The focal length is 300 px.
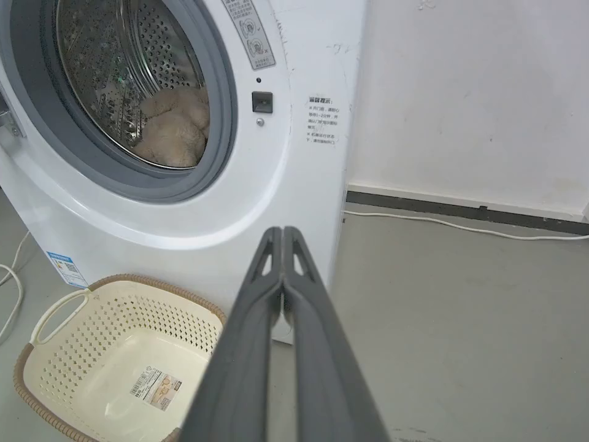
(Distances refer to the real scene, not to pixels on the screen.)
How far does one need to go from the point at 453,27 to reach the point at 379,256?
1.794ft

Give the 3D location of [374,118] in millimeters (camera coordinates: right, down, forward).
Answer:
(209, -271, 806)

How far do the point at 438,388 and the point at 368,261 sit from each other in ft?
1.043

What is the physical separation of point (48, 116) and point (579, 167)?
113.3 centimetres

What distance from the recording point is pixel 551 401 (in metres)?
0.540

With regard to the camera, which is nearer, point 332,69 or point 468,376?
point 332,69

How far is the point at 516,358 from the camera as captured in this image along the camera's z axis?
1.973ft

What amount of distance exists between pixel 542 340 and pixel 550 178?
41.9 centimetres

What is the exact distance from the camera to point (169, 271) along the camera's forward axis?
52.1cm

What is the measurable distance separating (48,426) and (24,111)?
1.726 ft

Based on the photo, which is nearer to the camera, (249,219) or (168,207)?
(249,219)

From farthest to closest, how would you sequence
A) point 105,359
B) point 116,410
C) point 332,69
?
point 105,359 → point 116,410 → point 332,69

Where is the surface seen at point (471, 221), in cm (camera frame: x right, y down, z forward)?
(51.3, 0.0, 90.5)

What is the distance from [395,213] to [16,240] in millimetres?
1141

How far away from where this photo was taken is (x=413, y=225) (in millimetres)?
904

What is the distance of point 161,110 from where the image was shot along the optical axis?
0.624 meters

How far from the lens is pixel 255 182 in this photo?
38.2 centimetres

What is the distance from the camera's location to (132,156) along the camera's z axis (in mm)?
517

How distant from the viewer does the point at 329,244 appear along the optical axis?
392mm

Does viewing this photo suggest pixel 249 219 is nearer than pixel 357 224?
Yes

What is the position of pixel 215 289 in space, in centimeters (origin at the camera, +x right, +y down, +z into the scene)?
(-14.0, 12.0, 52.0)

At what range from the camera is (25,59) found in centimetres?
36.9

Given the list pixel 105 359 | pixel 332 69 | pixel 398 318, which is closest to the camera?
pixel 332 69
